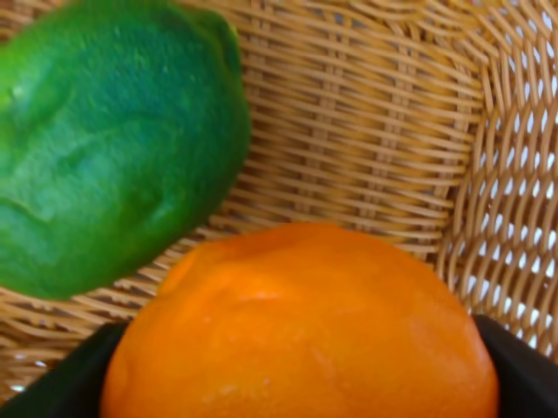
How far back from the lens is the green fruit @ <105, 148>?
11.5 cm

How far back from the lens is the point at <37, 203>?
11.4 cm

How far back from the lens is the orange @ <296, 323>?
8.4 cm

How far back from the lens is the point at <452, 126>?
20.0 cm

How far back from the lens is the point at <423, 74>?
19.3 cm

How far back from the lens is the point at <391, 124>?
19.4 cm

